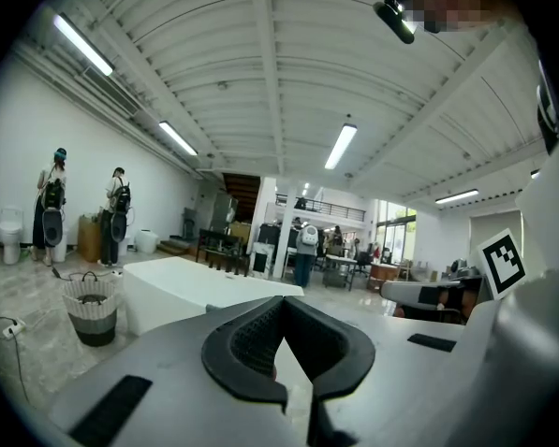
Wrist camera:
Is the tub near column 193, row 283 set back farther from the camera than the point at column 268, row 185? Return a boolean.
False
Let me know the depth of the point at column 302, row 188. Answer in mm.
6202 millimeters
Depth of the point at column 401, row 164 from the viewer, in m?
2.244 meters
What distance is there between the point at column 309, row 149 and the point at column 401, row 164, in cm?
194.0 centimeters
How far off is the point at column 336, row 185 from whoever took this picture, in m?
3.671 meters
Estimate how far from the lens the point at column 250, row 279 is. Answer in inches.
52.7 inches
